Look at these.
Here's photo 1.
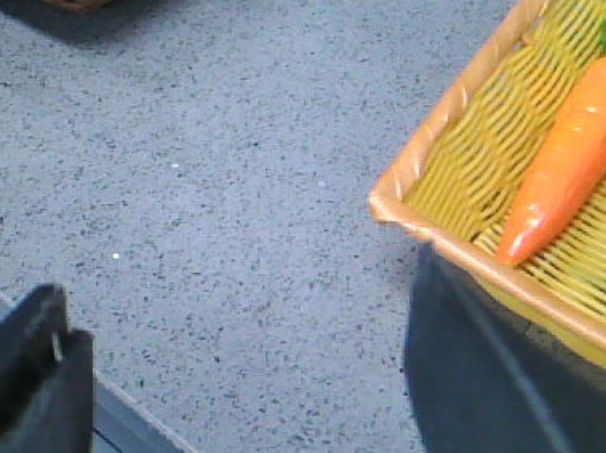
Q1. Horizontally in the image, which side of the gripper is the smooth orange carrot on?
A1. right

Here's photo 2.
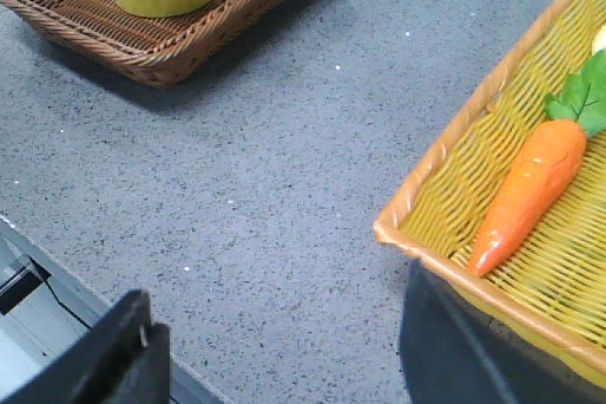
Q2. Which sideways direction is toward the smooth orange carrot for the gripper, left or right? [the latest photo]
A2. right

